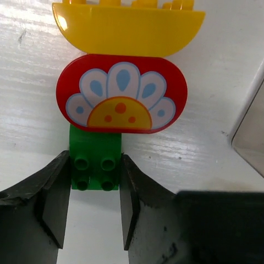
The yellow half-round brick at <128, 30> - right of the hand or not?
Yes
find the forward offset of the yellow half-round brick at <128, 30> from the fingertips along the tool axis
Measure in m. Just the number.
0.009
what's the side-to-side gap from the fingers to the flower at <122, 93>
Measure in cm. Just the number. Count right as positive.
+1.5
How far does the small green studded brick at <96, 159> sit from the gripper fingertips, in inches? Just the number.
0.6
